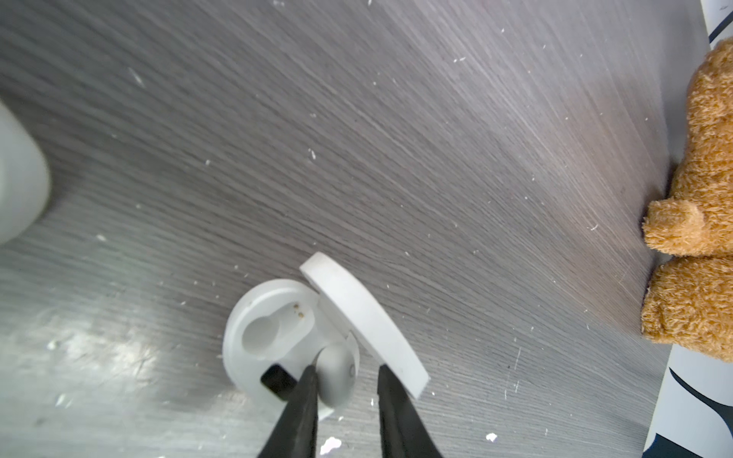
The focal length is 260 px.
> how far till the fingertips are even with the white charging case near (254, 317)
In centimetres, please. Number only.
0.8
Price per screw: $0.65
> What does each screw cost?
$0.65
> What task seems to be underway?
Placing or removing an earbud
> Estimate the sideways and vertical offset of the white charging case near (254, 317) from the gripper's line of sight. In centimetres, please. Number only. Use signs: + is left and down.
[3.3, -2.1]
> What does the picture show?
A dark gripper is at an open white earbud case on a grey wood-grain surface, with a fuzzy orange-brown plush item at the right and part of a white object at the left.
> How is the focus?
Somewhat soft, blurry near the bottom
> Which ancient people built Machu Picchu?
The Inca built Machu Picchu.
